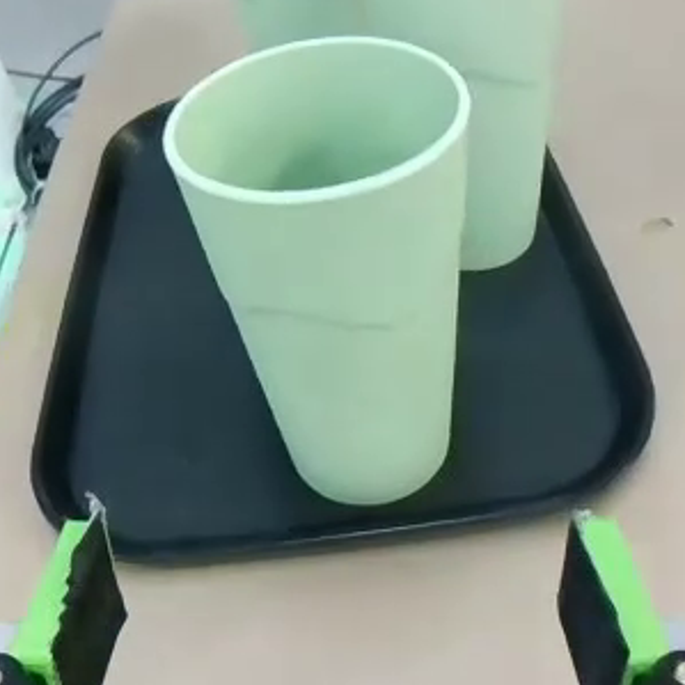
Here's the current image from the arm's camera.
Express, in the camera's frame, the shift needed to bring the mint-green cup located at (317, 150) to the location of the black tray located at (154, 424): left/right, up/down, forward/back. I need it in cm. left: 7.3; down: 10.5; forward: 7.8
Is the mint-green cup too wide for fingers limited to a 18cm opening? (Y/N) N
